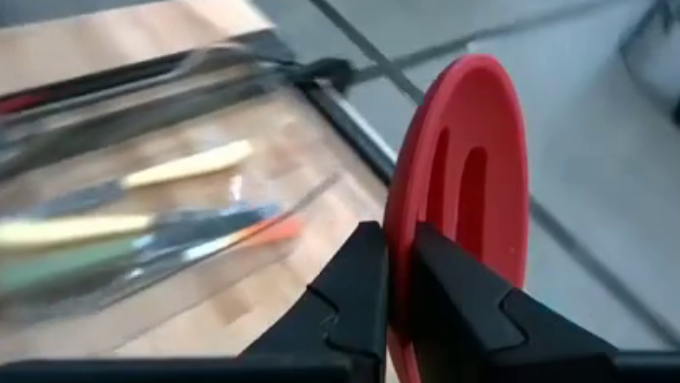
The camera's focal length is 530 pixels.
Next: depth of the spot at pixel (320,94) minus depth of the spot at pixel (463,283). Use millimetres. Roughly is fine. 503 millimetres
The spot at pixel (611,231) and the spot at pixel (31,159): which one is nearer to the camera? The spot at pixel (31,159)
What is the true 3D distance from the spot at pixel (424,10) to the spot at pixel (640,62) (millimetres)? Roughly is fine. 1186 millimetres
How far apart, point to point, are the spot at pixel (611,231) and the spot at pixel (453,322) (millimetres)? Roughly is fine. 2053 millimetres
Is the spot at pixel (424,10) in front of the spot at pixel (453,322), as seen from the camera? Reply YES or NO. NO
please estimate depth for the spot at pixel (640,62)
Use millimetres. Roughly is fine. 2663 millimetres
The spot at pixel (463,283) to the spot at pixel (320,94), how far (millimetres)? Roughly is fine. 519 millimetres
